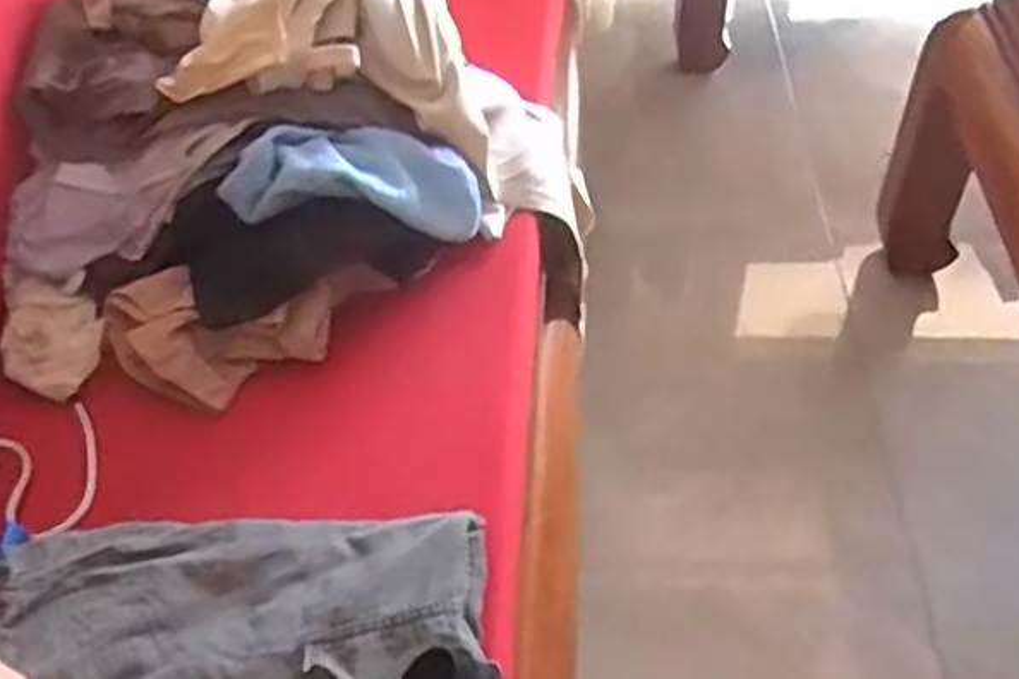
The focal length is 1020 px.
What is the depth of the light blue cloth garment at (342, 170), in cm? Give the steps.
Edge pixels: (219, 195), (500, 220)
Real size ≈ 22.0 cm
Apparent size = √((500 - 219)² + (220 - 195)²) = 282 px
Distance = focal length × real size / apparent size = 1020 × 22.0 / 282 = 79.6 cm
